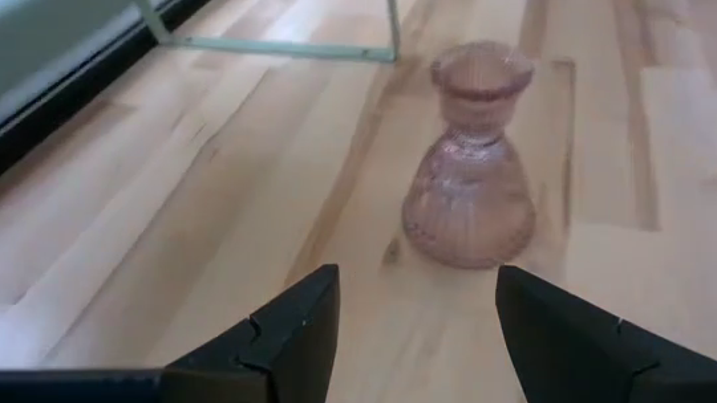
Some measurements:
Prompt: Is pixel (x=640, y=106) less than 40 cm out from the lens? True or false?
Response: True.

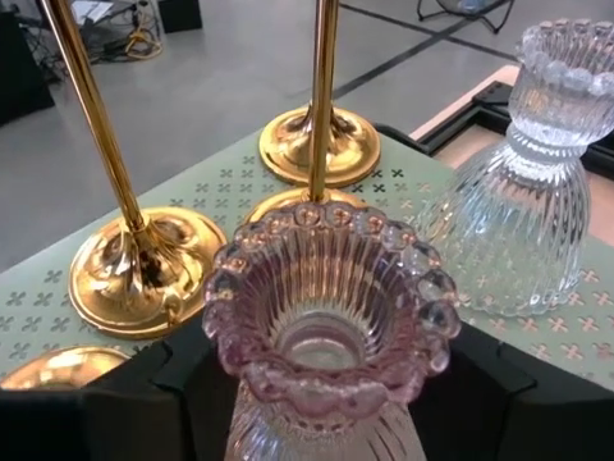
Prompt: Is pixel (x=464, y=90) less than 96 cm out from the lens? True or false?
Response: False.

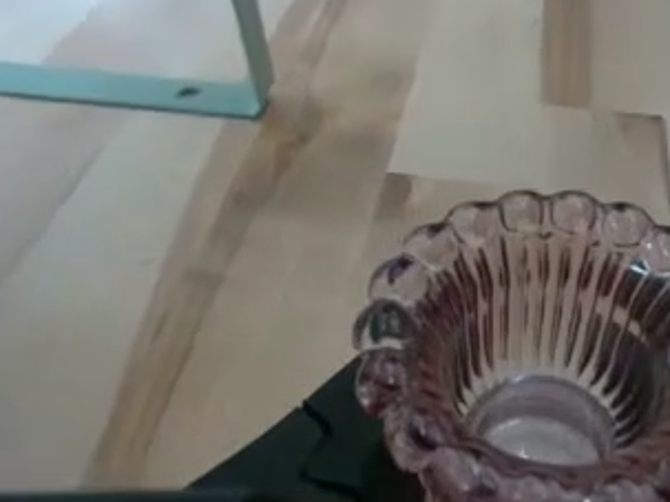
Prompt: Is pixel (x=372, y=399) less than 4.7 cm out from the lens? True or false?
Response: False.

